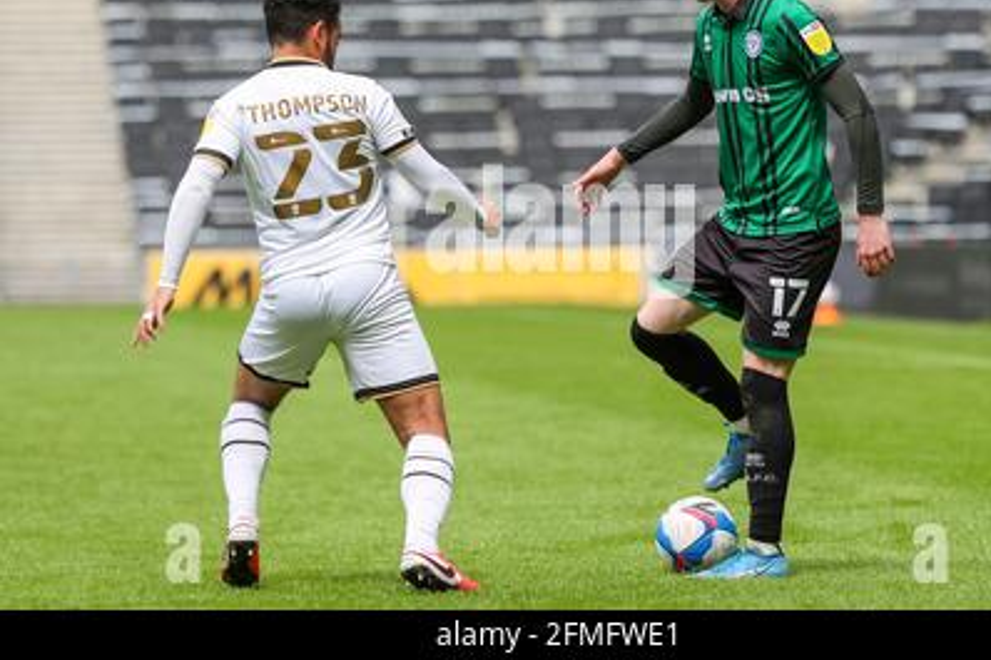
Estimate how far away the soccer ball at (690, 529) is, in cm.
1418.7
